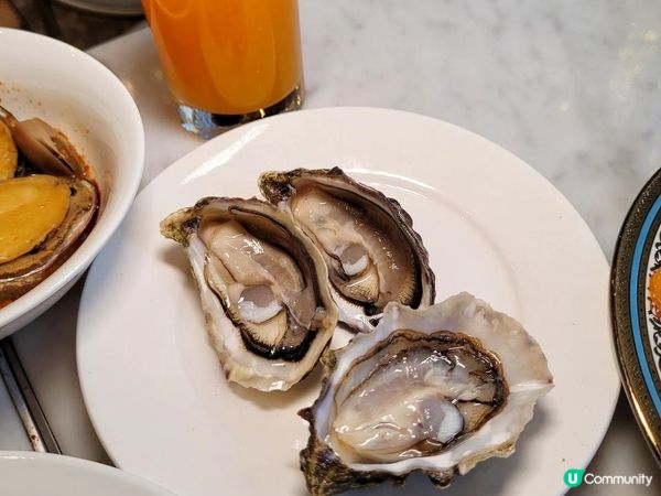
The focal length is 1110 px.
- Jaw opening for the shucked oyster at pixel column 258, row 288 (mm)? No need to be exact. Just the number.
= 48
